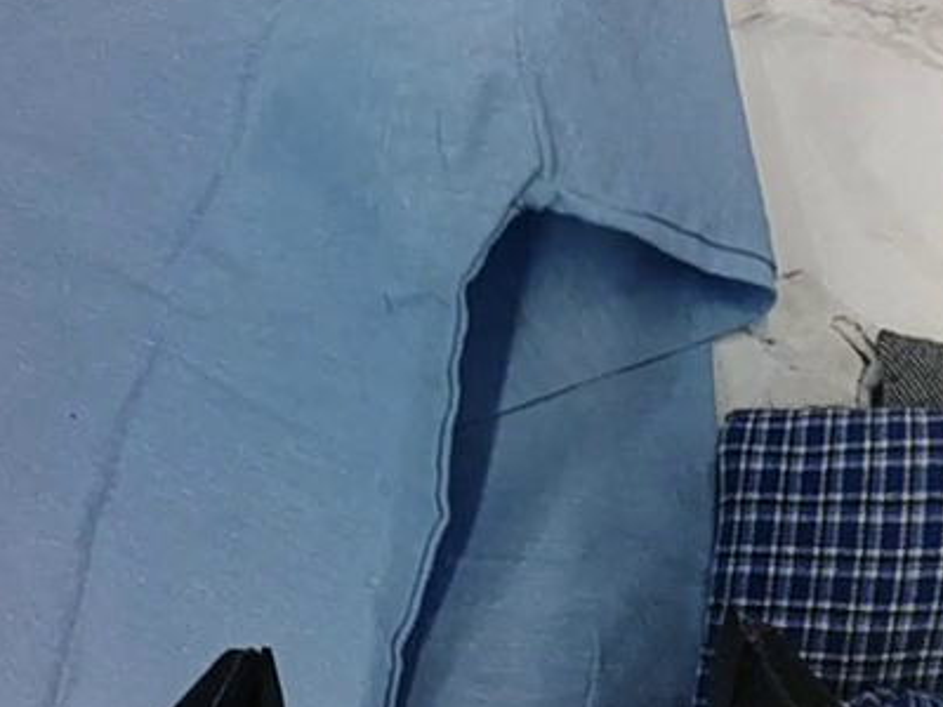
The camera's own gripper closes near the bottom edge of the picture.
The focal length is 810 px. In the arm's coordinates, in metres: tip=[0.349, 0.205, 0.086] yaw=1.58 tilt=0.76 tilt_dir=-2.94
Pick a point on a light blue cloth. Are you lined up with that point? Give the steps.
Light blue cloth: pixel (170, 48)
Where the gripper would land, going straight down: (535, 618)
Error right in the picture ≈ -0.101 m
Error up in the picture ≈ 0.150 m
Picture right, in the arm's axes = (cos(yaw), sin(yaw)) = (cos(1.58), sin(1.58)) = (-0.009, 1.000)
Picture up, in the arm's axes = (-sin(yaw), cos(yaw)) = (-1.000, -0.009)
Move = error right · picture right + error up · picture up = -0.101 · (-0.009, 1.000) + 0.150 · (-1.000, -0.009) = (-0.149, -0.102) m
New position = tip + move = (0.349, 0.205) + (-0.149, -0.102) = (0.200, 0.103) m
Distance to move = √((-0.149)² + (-0.102)²) = 0.181 m
Lined up (within 0.02 m)? 0.181 ≥ 0.02, so no
